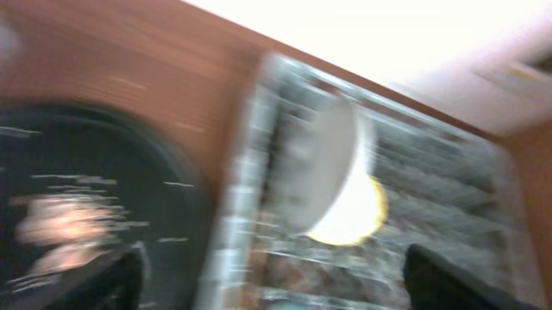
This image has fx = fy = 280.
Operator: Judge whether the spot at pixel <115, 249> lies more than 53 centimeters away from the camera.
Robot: Nope
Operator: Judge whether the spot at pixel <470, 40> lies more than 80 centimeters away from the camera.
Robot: Nope
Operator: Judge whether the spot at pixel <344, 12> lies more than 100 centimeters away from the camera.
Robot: Nope
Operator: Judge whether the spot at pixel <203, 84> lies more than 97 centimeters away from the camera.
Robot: Nope
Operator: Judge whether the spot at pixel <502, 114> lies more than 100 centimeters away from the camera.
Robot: Nope
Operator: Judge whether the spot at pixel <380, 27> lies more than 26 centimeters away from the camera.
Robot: Yep
